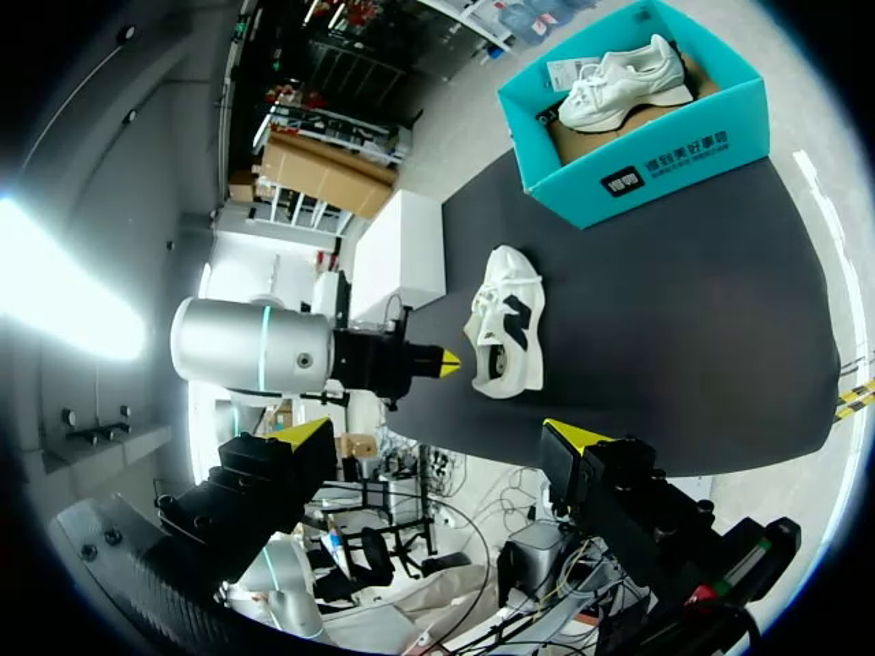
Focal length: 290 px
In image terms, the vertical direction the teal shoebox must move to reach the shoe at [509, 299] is down.
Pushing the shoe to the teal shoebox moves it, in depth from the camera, closer
